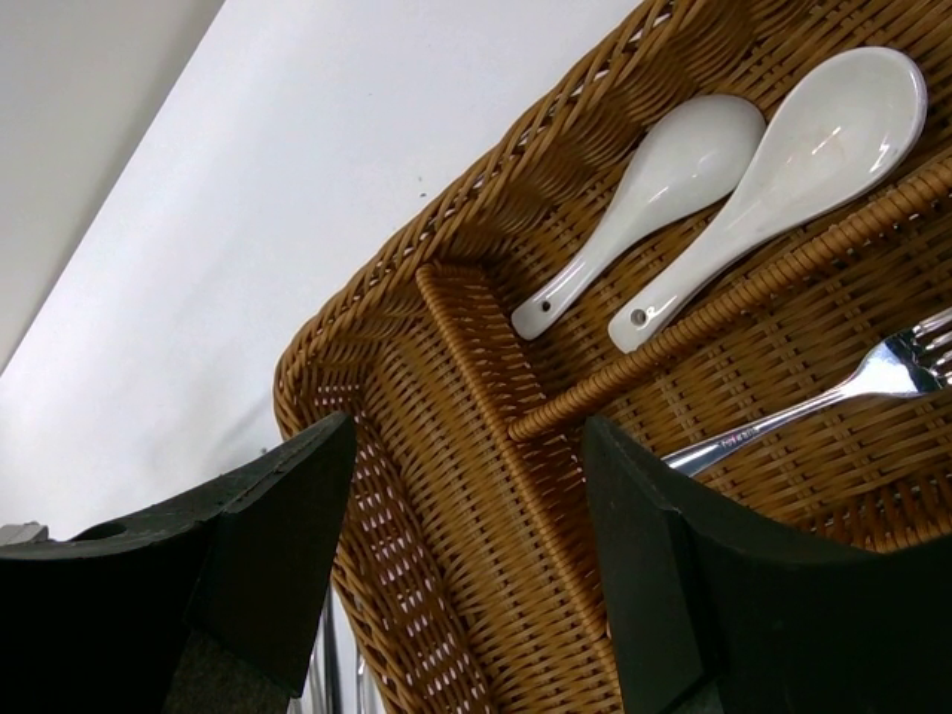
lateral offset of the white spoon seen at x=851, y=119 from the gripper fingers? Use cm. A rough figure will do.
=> Right: 12 centimetres
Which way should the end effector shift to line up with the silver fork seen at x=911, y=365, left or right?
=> Right
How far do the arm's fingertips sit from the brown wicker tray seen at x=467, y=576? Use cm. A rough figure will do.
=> 20 centimetres
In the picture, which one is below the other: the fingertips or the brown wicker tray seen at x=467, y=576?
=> The brown wicker tray seen at x=467, y=576
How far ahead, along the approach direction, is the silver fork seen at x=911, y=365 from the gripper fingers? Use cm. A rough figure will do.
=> 4 centimetres
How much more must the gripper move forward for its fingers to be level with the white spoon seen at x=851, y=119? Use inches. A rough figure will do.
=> 4 inches
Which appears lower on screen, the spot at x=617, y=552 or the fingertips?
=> The spot at x=617, y=552
